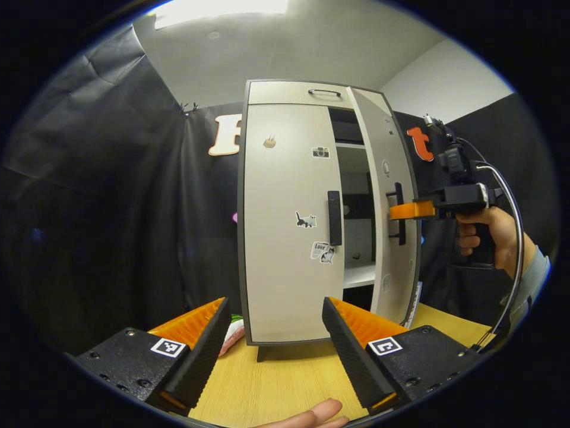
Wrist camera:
Q1. I need to know which of the spot at (165, 225) and the shoe cabinet near (306, 92) is farther from the camera.
A1. spot at (165, 225)

Q2. How far would I have to move to get from the spot at (303, 350) to the shoe cabinet near (306, 92) in a straight line, in inches?
A2. 39.1

Q3. What's the depth to the spot at (265, 234), in inches?
A3. 17.0

Q4. Could you estimate how far the spot at (279, 132) is from the camera, in inches?
A4. 18.2

Q5. Work out how far the spot at (279, 199) is from the camera's viewpoint. (Unit: inches)
A5. 17.3

Q6. For the log: distance between the spot at (319, 84) and the spot at (165, 225), in inches?
A6. 34.7

Q7. Find the distance between the spot at (303, 350) and the camera. (Unit: inches)
A7. 19.8

